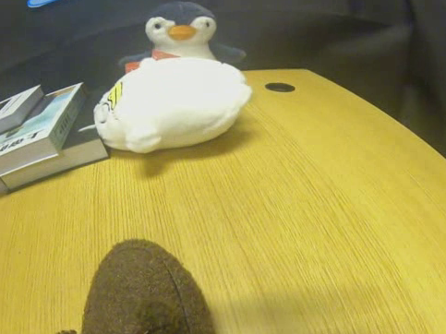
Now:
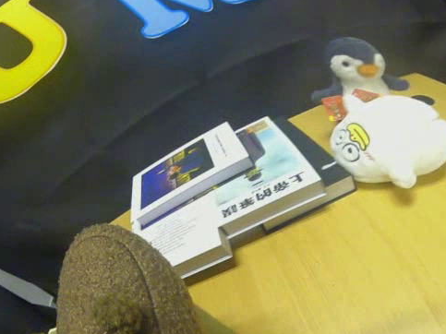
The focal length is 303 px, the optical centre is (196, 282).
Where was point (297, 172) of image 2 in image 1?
[39, 130]
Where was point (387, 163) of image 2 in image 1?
[128, 124]
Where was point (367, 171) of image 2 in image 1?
[112, 133]
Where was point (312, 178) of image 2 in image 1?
[42, 135]
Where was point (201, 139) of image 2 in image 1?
[11, 98]
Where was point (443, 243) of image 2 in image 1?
[158, 220]
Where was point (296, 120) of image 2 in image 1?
hidden
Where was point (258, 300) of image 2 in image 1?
out of view
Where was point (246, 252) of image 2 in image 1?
out of view
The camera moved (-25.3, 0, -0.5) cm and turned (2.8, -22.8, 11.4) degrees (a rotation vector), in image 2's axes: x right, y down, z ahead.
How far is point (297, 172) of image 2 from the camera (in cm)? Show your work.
Match in image 1: (39, 130)
Lens distortion: too large to triangulate
Estimated depth ≈ 39.5 cm
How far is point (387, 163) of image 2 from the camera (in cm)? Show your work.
Match in image 1: (128, 124)
Lens distortion: too large to triangulate
Estimated depth ≈ 32.3 cm
